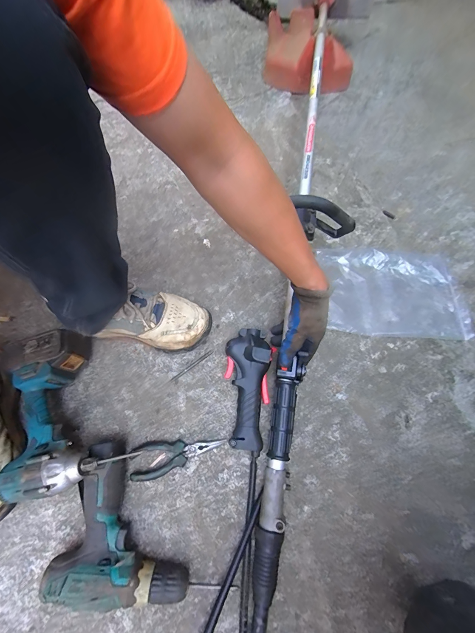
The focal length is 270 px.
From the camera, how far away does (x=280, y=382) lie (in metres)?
0.460

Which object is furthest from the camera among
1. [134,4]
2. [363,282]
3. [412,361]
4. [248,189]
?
[363,282]

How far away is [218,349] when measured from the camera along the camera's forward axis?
0.537m

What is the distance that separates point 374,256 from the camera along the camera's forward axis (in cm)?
61.7

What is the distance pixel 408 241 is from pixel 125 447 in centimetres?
74.6

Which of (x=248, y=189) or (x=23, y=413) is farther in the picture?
(x=23, y=413)

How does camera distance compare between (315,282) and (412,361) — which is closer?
(315,282)

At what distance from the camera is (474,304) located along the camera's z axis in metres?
0.585

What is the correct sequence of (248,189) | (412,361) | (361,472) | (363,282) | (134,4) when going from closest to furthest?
(134,4), (248,189), (361,472), (412,361), (363,282)

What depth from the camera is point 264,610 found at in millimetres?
365

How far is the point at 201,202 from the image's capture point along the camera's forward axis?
704mm

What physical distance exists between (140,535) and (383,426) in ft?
1.440

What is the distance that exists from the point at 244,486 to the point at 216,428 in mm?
100

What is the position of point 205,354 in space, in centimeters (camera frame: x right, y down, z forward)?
(-6.3, 7.4, 53.3)

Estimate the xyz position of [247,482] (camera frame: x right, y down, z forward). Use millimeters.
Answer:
(17, 271, 446)

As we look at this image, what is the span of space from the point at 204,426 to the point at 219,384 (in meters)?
0.077

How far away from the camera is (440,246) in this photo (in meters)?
0.640

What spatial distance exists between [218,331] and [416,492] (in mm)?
435

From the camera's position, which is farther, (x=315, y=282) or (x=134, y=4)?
(x=315, y=282)

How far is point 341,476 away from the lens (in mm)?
455

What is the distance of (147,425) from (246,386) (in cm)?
18.7

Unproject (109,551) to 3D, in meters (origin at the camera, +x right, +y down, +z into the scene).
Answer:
(-0.177, 0.326, 0.378)

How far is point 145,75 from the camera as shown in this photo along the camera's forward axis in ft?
0.671
